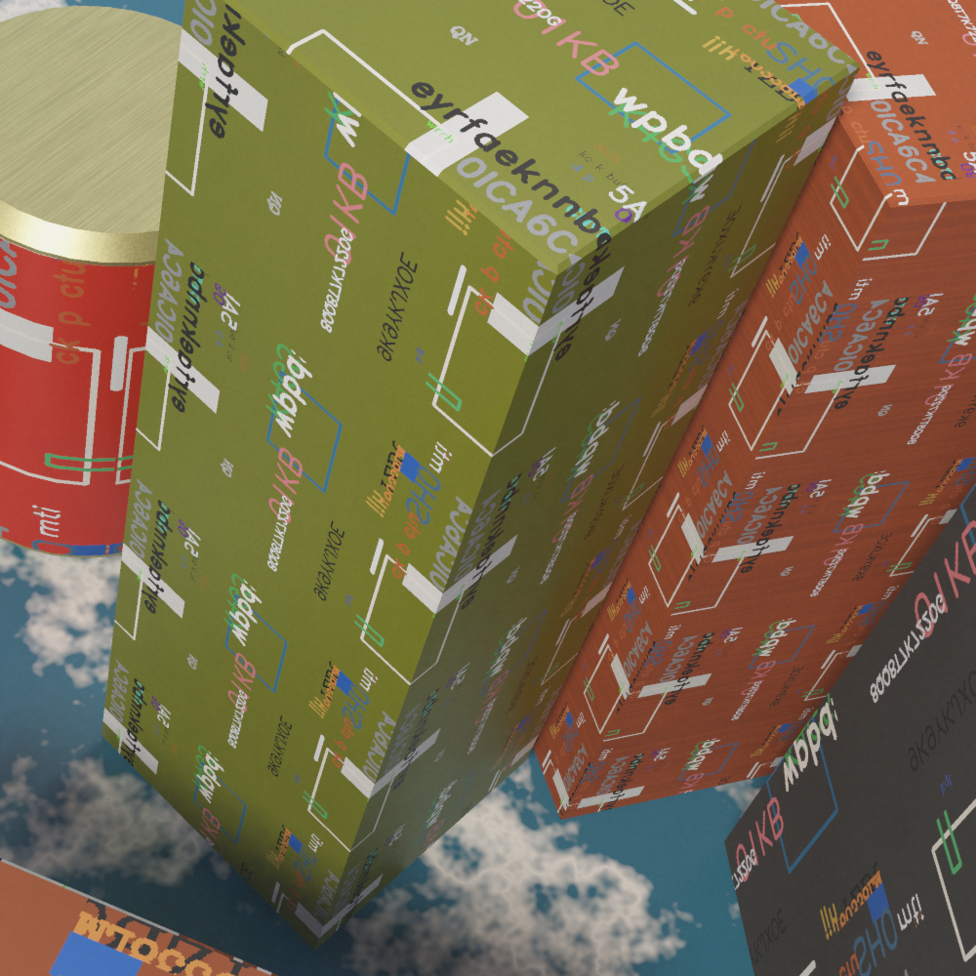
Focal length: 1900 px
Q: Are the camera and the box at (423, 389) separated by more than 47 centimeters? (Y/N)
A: N
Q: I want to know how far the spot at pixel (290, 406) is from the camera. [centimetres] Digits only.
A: 29.8
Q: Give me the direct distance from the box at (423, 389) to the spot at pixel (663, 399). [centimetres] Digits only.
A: 6.2
